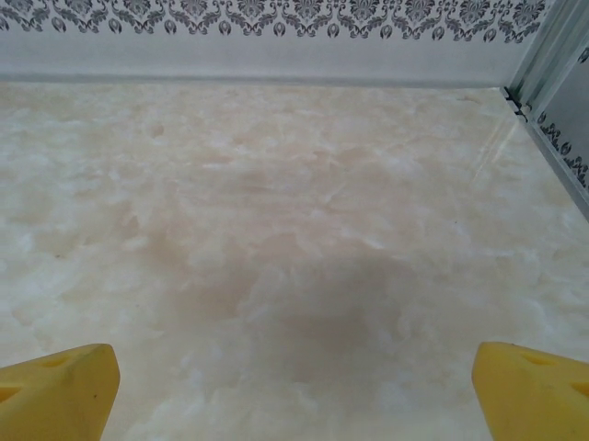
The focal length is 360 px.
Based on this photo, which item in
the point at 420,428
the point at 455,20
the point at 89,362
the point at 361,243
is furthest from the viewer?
the point at 455,20

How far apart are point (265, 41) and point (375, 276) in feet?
0.97

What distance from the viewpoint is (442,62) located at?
0.42 meters

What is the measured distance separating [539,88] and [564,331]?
1.040 ft

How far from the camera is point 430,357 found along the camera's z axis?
0.22 m

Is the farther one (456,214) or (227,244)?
(456,214)

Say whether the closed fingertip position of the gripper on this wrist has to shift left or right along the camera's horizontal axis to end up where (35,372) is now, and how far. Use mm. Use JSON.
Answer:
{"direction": "left", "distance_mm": 54}

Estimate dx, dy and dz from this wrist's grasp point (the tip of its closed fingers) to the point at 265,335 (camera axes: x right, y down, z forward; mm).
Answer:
(-19, 34, 133)

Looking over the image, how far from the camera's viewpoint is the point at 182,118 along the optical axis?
0.36 m

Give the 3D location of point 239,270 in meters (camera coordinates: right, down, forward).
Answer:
(-0.038, 0.032, 0.254)

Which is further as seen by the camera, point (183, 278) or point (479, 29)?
point (479, 29)

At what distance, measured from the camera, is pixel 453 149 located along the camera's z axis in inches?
13.76

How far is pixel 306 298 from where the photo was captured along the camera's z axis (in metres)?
0.24

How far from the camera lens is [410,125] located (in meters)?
0.37

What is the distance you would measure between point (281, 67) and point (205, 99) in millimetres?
104

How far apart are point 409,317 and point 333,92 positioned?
26.5cm

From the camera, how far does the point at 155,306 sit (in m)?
0.23

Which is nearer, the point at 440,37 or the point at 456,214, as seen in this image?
the point at 456,214

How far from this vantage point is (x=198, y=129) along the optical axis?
35.1 centimetres

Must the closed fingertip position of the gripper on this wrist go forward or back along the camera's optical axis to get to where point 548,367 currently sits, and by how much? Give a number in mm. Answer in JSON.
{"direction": "back", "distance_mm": 19}

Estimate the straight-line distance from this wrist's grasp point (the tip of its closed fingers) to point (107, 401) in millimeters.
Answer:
48

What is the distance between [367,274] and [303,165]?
0.391 feet

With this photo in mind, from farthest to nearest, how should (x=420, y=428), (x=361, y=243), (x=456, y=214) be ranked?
1. (x=456, y=214)
2. (x=361, y=243)
3. (x=420, y=428)

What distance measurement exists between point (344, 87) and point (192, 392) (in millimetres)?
343

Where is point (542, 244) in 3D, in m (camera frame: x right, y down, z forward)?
(0.194, 0.016, 0.280)

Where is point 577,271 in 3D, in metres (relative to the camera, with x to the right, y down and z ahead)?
(0.210, 0.035, 0.266)

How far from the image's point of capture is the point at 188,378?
20.8 centimetres
